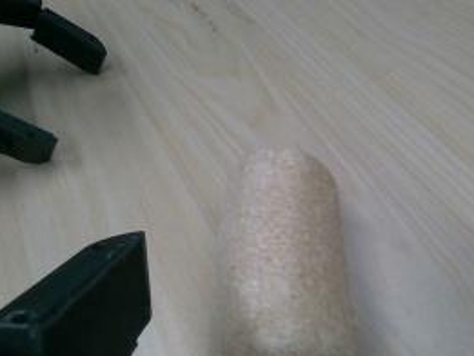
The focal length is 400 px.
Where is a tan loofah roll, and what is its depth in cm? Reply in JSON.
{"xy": [282, 347], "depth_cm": 10.9}
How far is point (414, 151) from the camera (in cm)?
20.9
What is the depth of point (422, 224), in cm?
18.3
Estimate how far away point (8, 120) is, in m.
0.199
